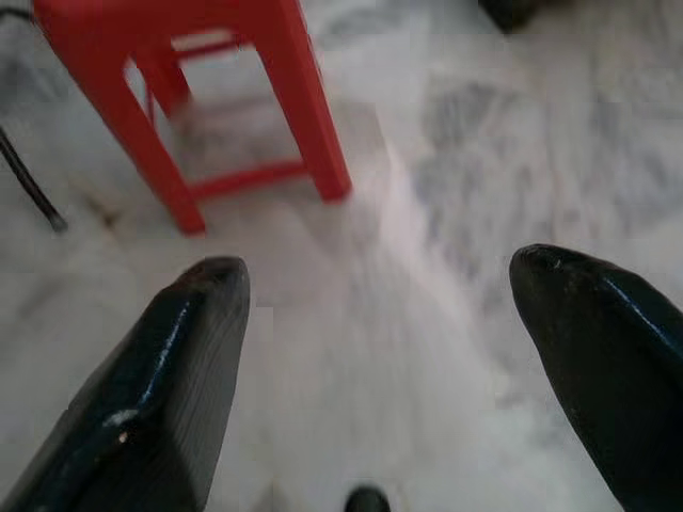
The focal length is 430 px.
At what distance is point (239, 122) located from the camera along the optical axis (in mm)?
902

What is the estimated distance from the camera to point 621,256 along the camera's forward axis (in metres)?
0.77

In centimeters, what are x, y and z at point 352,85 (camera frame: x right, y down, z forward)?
(2.2, -35.5, 90.7)

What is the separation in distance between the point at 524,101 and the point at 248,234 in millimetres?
614

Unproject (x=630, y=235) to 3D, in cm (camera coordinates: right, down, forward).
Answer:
(52.4, -3.5, 78.2)

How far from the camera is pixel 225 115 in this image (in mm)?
911

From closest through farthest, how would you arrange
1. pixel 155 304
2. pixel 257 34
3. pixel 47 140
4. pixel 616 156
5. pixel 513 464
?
1. pixel 155 304
2. pixel 257 34
3. pixel 513 464
4. pixel 616 156
5. pixel 47 140

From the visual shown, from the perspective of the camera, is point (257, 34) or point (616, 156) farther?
point (616, 156)

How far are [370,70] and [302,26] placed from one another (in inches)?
16.71

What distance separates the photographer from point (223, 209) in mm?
856

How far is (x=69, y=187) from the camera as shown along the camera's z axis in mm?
928

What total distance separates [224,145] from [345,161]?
9.96 inches

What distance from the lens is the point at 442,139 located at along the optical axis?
2.809ft

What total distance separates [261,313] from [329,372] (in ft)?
0.54

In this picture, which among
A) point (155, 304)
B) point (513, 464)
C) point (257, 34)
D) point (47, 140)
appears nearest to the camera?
point (155, 304)

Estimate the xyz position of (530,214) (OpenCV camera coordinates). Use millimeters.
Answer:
(349, -73, 796)

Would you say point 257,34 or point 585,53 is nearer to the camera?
point 257,34

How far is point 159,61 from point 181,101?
4.57 inches

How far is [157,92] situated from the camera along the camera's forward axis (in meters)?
0.84

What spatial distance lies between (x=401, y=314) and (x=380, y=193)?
0.780 feet

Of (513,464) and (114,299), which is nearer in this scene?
(513,464)

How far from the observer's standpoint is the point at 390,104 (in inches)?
35.00

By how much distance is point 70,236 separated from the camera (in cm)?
88.8
